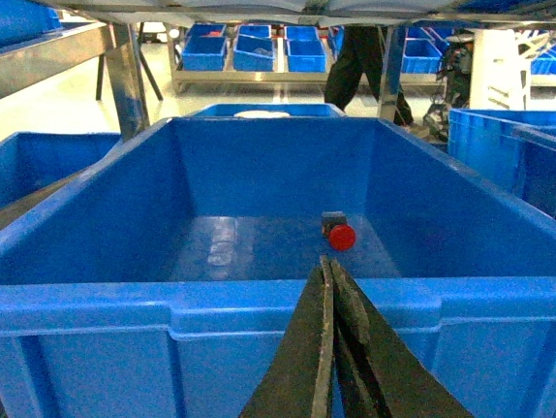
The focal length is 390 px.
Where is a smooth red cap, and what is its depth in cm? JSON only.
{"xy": [343, 236], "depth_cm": 54.6}
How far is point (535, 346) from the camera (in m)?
0.206
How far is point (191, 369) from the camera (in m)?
0.189
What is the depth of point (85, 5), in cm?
66.2
